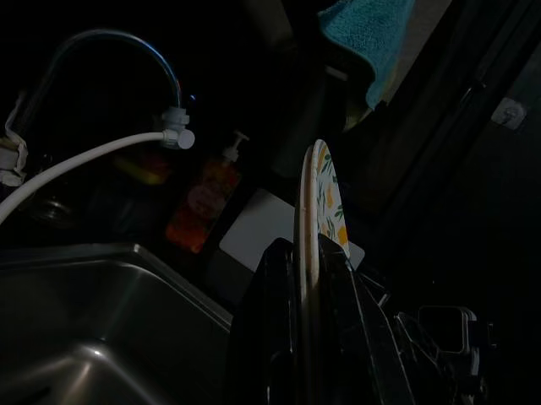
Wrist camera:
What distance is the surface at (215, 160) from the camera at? 27.0 in
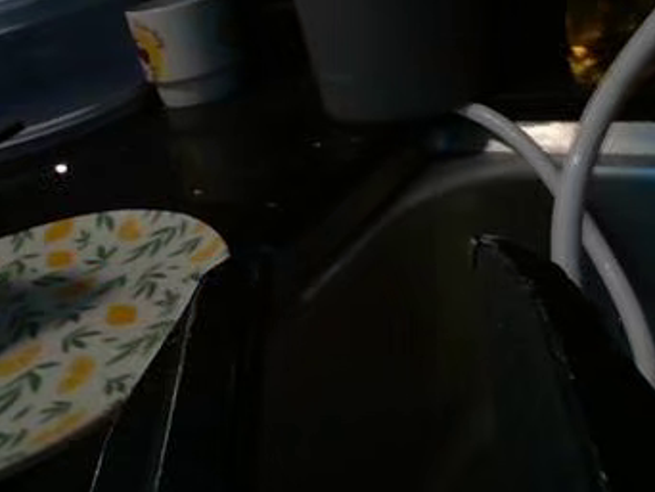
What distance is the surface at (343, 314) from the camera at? 15.0 in
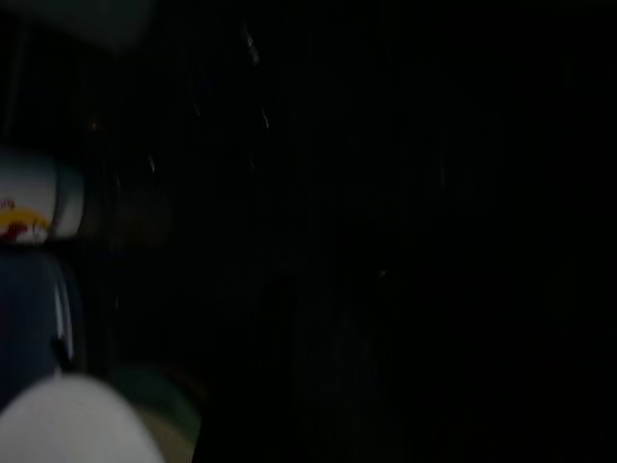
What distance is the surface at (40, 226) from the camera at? 12.0 in
